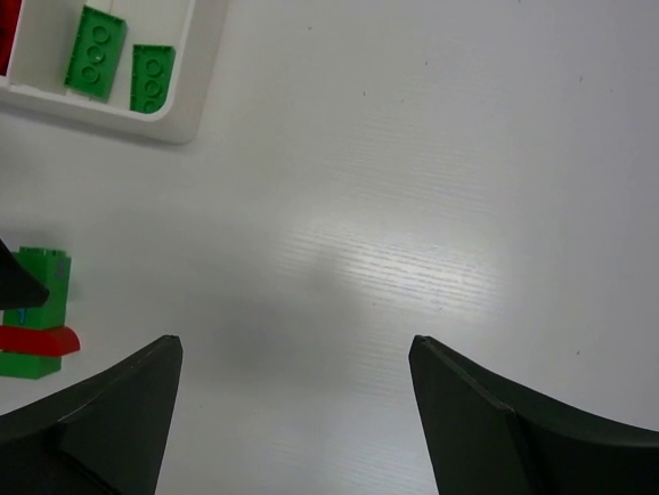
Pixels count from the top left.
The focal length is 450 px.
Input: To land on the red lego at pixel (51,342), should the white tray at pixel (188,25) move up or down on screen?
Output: down
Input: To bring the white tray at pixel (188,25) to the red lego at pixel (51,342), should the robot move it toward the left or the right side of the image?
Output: left
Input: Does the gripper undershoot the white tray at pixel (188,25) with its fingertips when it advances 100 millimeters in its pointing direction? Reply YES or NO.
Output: YES
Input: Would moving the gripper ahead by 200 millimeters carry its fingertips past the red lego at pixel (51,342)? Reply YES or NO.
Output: YES
